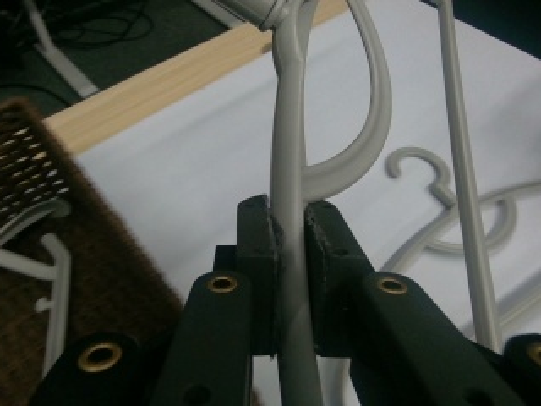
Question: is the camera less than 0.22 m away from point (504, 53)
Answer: nope

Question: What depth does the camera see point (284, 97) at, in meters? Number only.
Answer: 0.110

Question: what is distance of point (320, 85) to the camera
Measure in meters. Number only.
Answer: 0.464

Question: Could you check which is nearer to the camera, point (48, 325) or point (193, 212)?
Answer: point (48, 325)

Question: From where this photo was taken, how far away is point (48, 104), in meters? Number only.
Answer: 1.343

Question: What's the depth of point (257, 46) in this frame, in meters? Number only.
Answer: 0.536

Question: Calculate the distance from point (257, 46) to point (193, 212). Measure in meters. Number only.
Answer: 0.308

